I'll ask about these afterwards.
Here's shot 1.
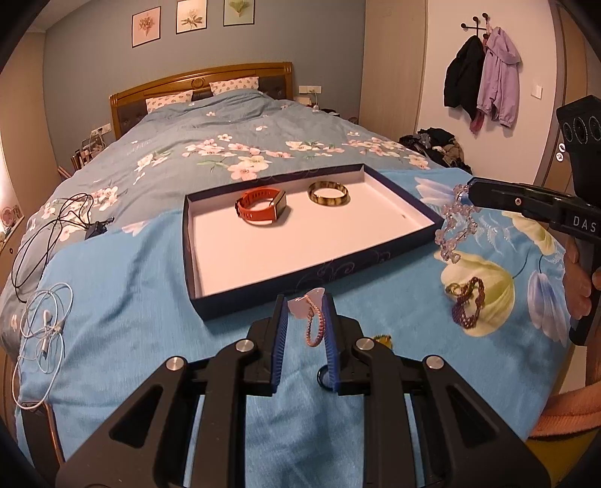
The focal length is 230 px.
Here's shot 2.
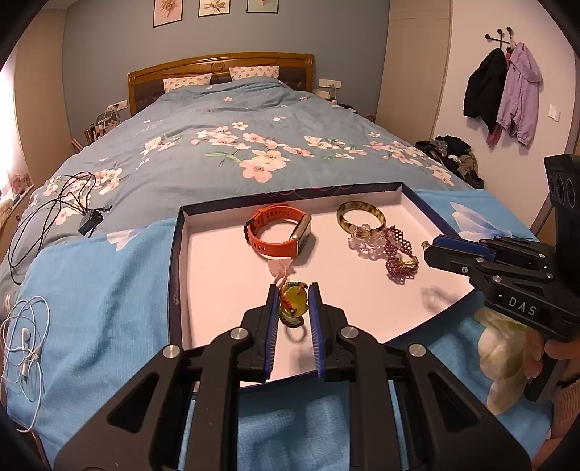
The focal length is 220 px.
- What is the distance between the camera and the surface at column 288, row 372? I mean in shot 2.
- 13.5 cm
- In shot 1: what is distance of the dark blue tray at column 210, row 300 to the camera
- 17.0 cm
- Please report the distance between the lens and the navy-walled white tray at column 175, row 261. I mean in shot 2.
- 17.1 cm
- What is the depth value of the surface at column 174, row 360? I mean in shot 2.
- 6.1 cm
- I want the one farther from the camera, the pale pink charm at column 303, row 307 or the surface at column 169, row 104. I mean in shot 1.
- the surface at column 169, row 104
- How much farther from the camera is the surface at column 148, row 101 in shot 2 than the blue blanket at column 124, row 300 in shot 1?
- 130.5 cm
